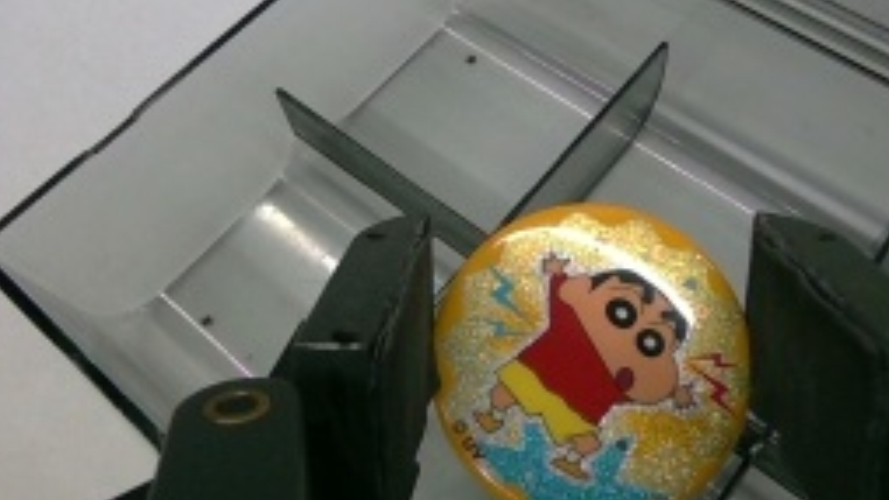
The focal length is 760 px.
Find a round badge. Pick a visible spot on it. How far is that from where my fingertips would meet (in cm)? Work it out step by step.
Where the fingertips would meet: pixel (583, 267), depth ≈ 11.2 cm
Round badge: pixel (593, 354), depth ≈ 8.5 cm
Ahead = object depth − fingertip depth = 8.5 − 11.2 = -2.7 cm
Right of the fingertips ≈ -0.1 cm
Down from the fingertips ≈ 0.8 cm
Distance = √(ahead² + right² + down²) = √((-2.7)² + (-0.1)² + 0.8²) = 2.8 cm
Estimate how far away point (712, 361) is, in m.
0.085
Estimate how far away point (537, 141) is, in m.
0.180
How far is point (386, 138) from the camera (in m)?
0.183
